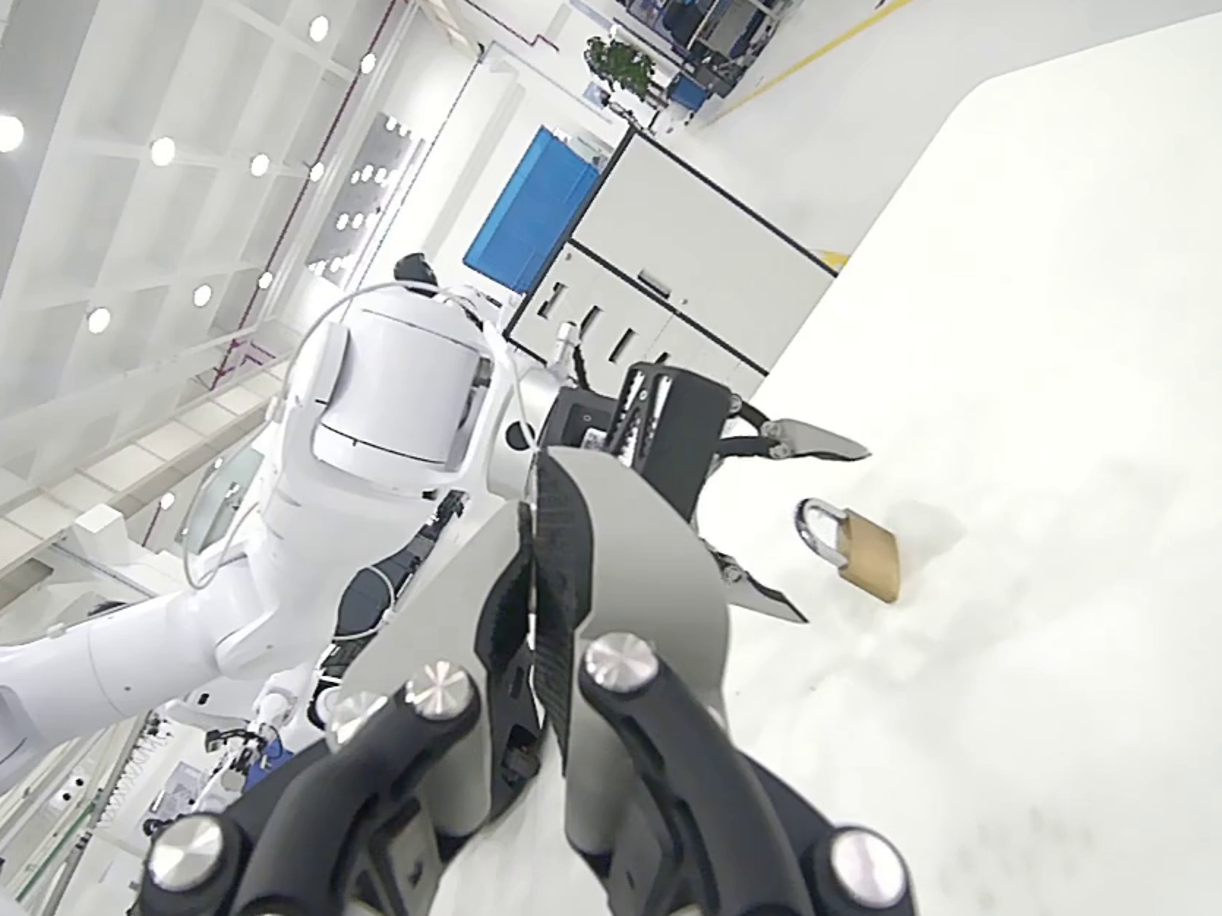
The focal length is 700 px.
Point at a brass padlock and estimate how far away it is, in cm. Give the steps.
Pixel: (858, 546)
Edge pixels: (795, 515), (899, 573)
Size in pixels = sqrt((899 - 795)^2 + (573 - 515)^2) = 119 px
True size: about 6.2 cm
Distance from the camera = focal length * true size / size in pixels = 700 * 6.2 / 119 = 36.5 cm
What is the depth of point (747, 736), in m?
0.41
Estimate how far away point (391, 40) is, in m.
6.32
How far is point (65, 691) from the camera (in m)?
0.55
